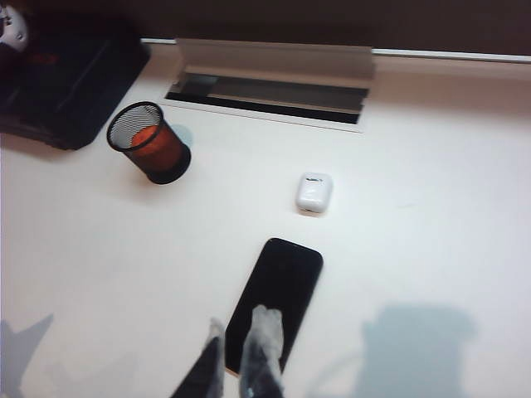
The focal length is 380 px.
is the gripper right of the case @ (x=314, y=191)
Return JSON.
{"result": false}
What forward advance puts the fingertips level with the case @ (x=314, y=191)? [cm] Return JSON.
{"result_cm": 37.2}
